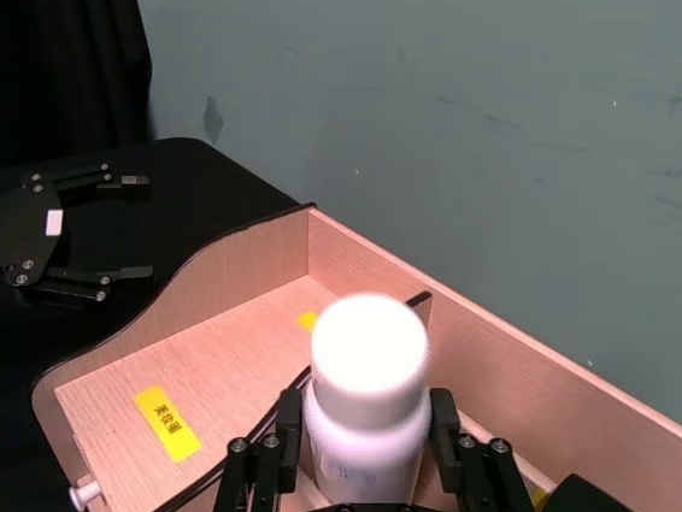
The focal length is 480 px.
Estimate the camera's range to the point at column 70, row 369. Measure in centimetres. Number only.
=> 25.1
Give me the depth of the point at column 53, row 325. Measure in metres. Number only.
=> 0.409
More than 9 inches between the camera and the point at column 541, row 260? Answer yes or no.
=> Yes.
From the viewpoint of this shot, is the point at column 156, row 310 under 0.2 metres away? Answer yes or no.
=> No.
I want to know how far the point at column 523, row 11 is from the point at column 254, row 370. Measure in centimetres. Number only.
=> 30.1
